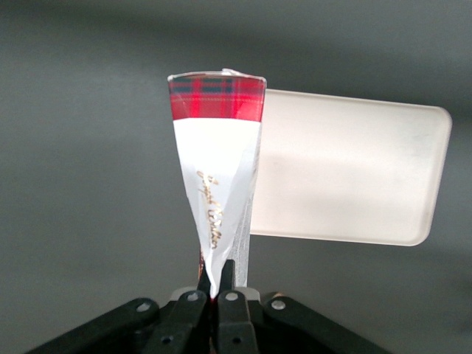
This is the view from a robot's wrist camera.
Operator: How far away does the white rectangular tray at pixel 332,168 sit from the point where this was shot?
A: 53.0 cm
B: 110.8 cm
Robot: A: 53.0 cm
